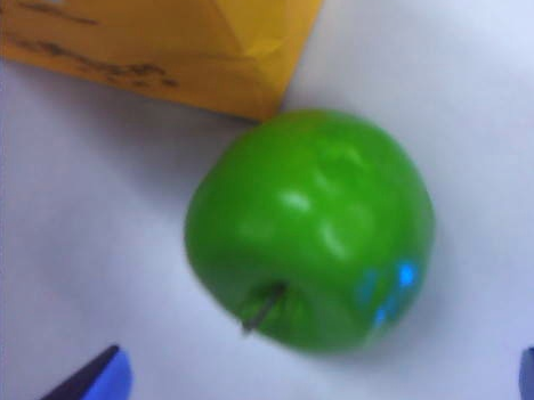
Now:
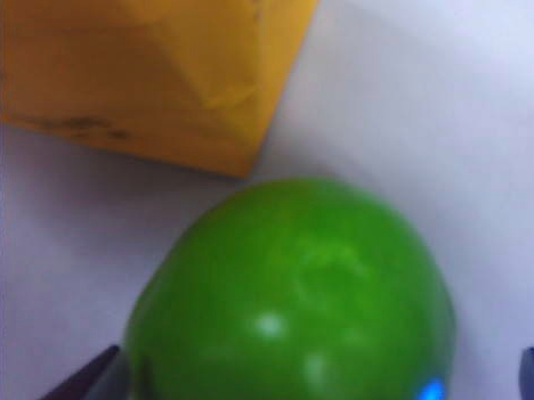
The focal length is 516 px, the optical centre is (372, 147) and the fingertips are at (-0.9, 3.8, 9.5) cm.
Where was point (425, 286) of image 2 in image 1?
[410, 186]
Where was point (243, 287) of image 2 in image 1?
[275, 174]
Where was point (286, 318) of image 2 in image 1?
[307, 194]
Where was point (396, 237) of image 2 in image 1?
[390, 148]
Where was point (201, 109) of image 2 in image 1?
[239, 58]
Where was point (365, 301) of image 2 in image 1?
[364, 184]
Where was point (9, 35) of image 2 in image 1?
out of view
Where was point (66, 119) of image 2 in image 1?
[131, 66]
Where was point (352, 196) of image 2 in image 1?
[357, 119]
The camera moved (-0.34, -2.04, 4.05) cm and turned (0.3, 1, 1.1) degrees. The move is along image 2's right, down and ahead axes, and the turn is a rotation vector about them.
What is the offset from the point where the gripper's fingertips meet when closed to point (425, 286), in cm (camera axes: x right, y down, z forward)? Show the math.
In image 1: (410, 186)
Lens distortion: small
Corrected for the turn = (410, 186) rotated by (-0.3, -1, -1.1) degrees = (402, 188)
Disparity in y = 188 - 286 = -98 px
Pixels from centre = 188 - 147 = 41 px
Depth = (focal length * move down - pixels from centre * move ahead) / disparity = (516 * (-2.04) - 41 * 4.05) / (-98) = (-1052.64 - 166.05) / (-98) = -1218.69 / (-98) = 12.4 cm
Right of the camera = (x - centre x) * depth / focal length = (425 - 372) * 12.4 / 516 = 1.3 cm
Down from the camera = (y - centre y) * depth / focal length = (286 - 147) * 12.4 / 516 = 3.3 cm
From the fingertips = (right, down, depth) - fingertips = (1.3, 3.3, 12.4) - (-0.9, 3.8, 9.5) = (2.2, -0.5, 2.9) cm
Is that point where the fingertips would close? no
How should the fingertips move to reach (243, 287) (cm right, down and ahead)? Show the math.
In image 1: (275, 174)
Lens distortion: small
Corrected for the turn = (275, 174) rotated by (-0.3, -1, -1.1) degrees = (266, 179)
Disparity in y = 179 - 287 = -108 px
Pixels from centre = 179 - 147 = 32 px
Depth = (focal length * move down - pixels from centre * move ahead) / disparity = (516 * (-2.04) - 32 * 4.05) / (-108) = (-1052.64 - 129.6) / (-108) = -1182.24 / (-108) = 10.9 cm
Right of the camera = (x - centre x) * depth / focal length = (243 - 372) * 10.9 / 516 = -2.7 cm
Down from the camera = (y - centre y) * depth / focal length = (287 - 147) * 10.9 / 516 = 3.0 cm
From the fingertips = (right, down, depth) - fingertips = (-2.7, 3.0, 10.9) - (-0.9, 3.8, 9.5) = (-1.8, -0.8, 1.4) cm
Is that point where the fingertips would close? no
